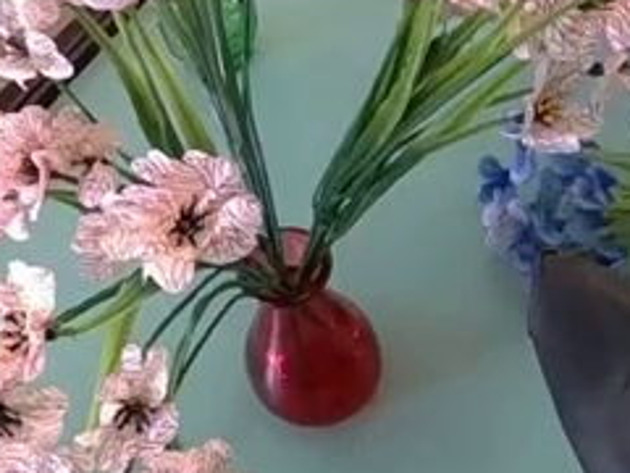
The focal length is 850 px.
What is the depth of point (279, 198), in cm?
54.3
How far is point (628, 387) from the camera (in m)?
0.086
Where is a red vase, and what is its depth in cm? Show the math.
Location: (316, 350)
Edges: (256, 393), (365, 320)
Size in pixels = sqrt((365 - 256)^2 + (393 - 320)^2) = 131 px
Actual size: about 6.7 cm
Distance from the camera = focal length * actual size / size in pixels = 850 * 6.7 / 131 = 43.5 cm
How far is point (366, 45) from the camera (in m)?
0.623
